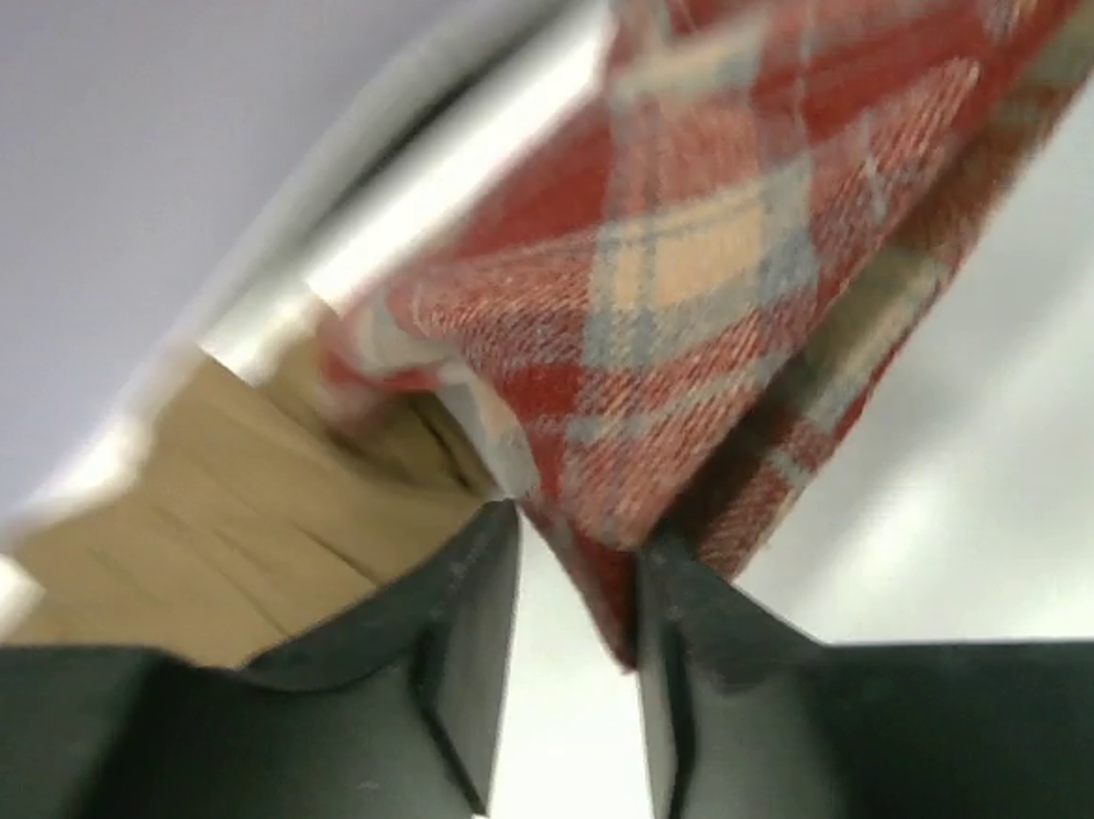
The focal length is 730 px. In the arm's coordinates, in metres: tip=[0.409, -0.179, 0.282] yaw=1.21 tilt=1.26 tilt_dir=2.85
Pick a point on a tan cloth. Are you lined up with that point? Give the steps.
Tan cloth: at (253, 528)
Going straight down, the gripper lands at: (694, 637)
Error right in the picture ≈ -0.230 m
Error up in the picture ≈ 0.059 m
Picture right, in the arm's axes = (cos(yaw), sin(yaw)) = (cos(1.21), sin(1.21)) = (0.353, 0.936)
Picture up, in the arm's axes = (-sin(yaw), cos(yaw)) = (-0.936, 0.353)
Move = error right × picture right + error up × picture up = -0.230 × (0.353, 0.936) + 0.059 × (-0.936, 0.353) = (-0.136, -0.194) m
New position = tip + move = (0.409, -0.179) + (-0.136, -0.194) = (0.273, -0.373) m
Distance to move = √((-0.136)² + (-0.194)²) = 0.237 m
Lined up (within 0.02 m)? 0.237 ≥ 0.02, so no
